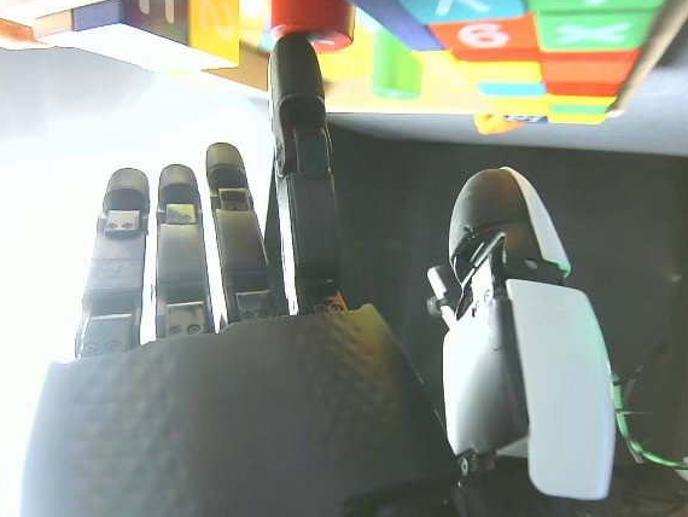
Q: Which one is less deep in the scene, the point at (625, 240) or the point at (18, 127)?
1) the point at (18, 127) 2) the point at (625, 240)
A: 1) the point at (18, 127)
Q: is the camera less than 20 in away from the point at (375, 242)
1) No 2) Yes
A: 1) No
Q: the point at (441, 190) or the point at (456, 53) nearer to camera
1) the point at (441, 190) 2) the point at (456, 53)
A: 2) the point at (456, 53)
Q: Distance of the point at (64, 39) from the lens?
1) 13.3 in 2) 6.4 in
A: 2) 6.4 in
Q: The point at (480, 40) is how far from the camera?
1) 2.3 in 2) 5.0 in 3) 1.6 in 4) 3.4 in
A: 2) 5.0 in
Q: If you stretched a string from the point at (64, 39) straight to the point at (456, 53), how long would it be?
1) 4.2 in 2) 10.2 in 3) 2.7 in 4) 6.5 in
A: 4) 6.5 in
